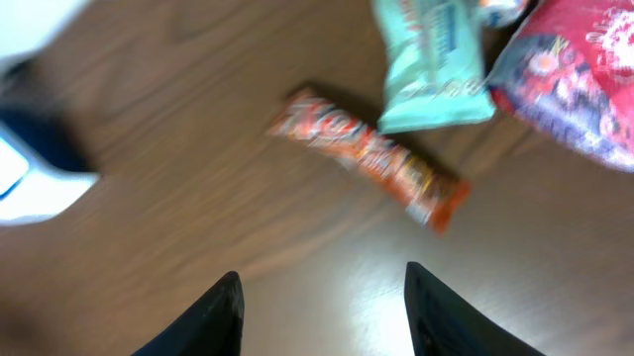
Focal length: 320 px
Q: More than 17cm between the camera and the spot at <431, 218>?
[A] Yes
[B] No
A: [A] Yes
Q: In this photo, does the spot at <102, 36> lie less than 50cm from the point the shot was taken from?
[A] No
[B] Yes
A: [B] Yes
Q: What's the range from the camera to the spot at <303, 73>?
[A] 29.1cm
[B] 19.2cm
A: [A] 29.1cm
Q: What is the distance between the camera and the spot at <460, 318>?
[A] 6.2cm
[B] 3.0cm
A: [A] 6.2cm
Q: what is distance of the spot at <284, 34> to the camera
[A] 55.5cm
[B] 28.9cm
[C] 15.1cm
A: [B] 28.9cm
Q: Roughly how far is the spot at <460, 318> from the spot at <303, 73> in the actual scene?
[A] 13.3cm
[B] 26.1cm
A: [B] 26.1cm
